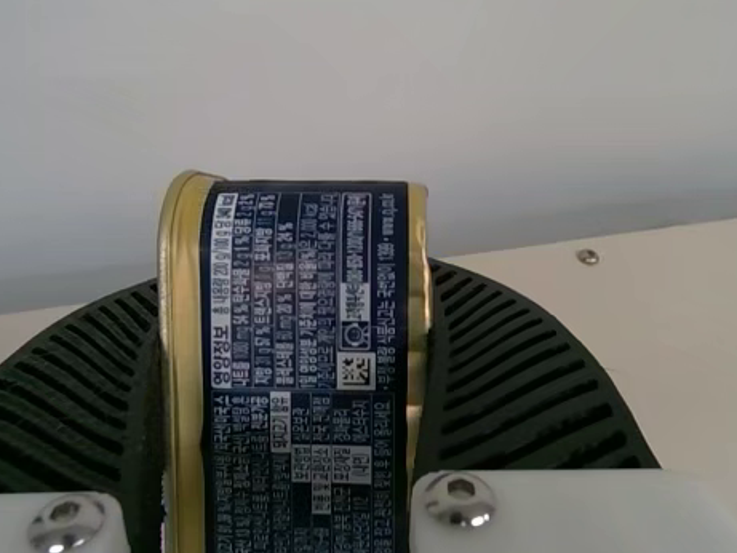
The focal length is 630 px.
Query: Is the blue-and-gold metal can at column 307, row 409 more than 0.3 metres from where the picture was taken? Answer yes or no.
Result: No
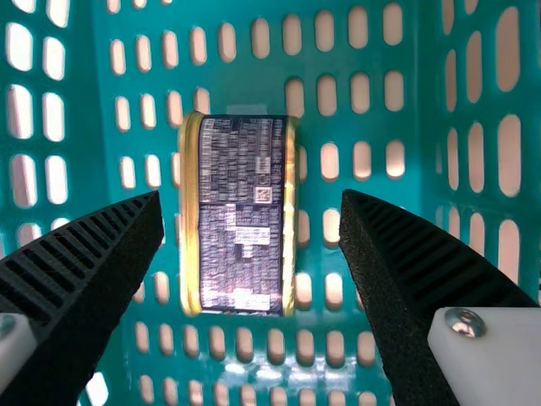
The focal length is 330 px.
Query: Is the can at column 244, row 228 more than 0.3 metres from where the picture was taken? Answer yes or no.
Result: No
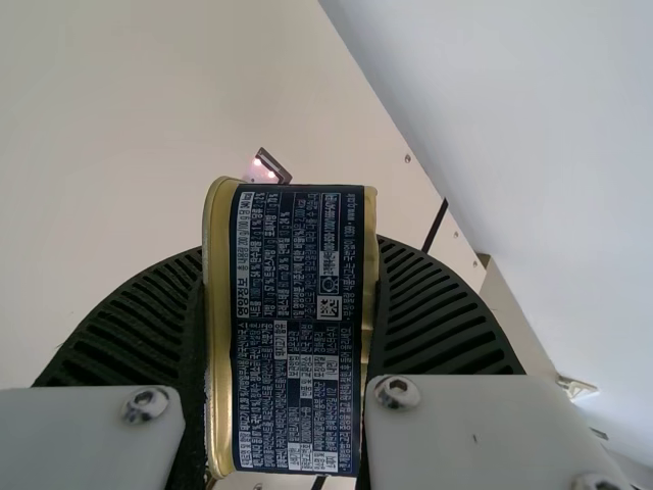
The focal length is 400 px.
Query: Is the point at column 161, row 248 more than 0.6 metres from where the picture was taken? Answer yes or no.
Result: No
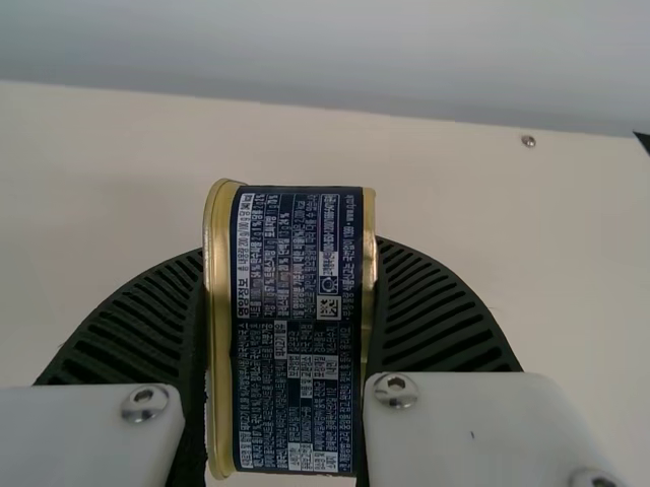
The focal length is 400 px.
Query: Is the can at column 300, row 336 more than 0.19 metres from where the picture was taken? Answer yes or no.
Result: No
